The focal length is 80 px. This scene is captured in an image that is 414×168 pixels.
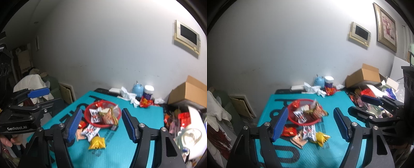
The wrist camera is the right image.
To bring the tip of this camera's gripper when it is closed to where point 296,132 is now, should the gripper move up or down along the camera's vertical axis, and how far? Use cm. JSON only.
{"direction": "down", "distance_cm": 16.0}

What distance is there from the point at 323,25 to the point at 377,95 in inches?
22.05

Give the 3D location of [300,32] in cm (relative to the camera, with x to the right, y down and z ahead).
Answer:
(-6.7, -38.5, 45.4)

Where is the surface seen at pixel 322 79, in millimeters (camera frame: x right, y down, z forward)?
(91, -59, 591)

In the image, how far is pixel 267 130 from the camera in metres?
0.063

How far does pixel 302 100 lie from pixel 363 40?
0.678 metres

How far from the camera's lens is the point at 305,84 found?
22.96 inches

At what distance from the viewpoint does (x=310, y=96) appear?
1.841 feet

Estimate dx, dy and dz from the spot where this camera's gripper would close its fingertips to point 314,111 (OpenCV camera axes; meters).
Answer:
(0.020, 0.065, 0.189)

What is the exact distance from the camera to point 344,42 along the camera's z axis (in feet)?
1.663

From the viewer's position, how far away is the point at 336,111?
0.103m

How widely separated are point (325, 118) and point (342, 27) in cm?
64.8

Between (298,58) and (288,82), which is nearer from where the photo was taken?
(298,58)

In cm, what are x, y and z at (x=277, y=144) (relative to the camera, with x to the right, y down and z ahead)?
(-13.7, 24.4, 25.4)

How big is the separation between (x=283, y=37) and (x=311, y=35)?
201 mm

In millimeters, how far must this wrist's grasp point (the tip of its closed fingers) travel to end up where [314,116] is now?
210

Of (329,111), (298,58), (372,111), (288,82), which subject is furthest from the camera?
(288,82)

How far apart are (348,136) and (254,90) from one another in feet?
2.743

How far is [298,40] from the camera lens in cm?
48.6

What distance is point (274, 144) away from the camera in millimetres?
249

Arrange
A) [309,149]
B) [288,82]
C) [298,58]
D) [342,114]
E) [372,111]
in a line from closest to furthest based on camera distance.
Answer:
[342,114]
[309,149]
[372,111]
[298,58]
[288,82]

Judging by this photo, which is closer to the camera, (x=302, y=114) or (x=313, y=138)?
(x=313, y=138)

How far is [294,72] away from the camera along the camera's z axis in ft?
1.981

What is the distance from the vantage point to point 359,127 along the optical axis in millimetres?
63

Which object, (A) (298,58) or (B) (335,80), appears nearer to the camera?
(A) (298,58)

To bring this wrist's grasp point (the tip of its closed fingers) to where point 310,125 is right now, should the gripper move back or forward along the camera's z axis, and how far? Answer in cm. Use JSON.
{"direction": "forward", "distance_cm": 17.3}

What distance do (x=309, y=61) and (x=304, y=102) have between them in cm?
30.6
